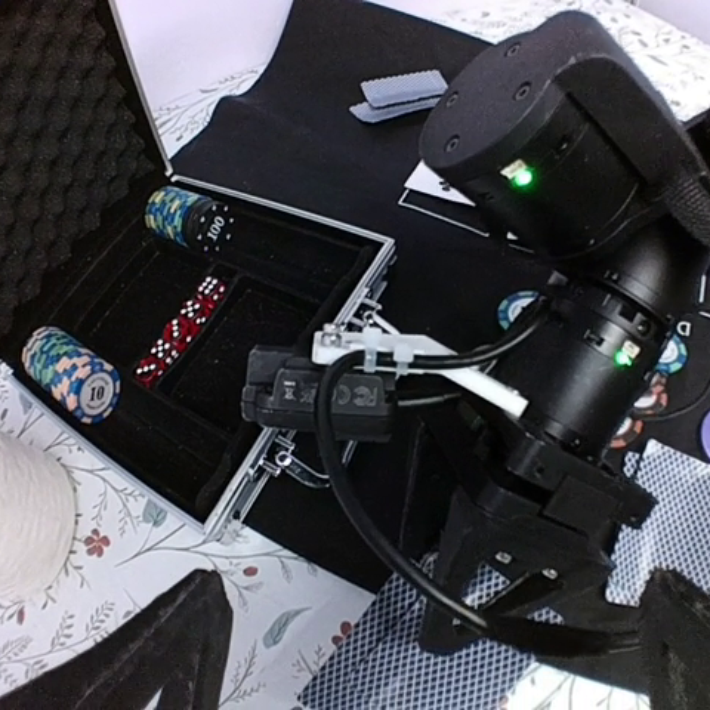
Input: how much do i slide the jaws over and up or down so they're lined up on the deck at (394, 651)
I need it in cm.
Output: left by 1.9 centimetres / down by 13.2 centimetres
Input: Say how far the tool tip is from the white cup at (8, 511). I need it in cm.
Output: 23.9 centimetres
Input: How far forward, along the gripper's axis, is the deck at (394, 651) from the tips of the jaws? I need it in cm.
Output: 6.5 centimetres
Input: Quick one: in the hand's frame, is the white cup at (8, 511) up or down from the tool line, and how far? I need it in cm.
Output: down by 6.8 centimetres
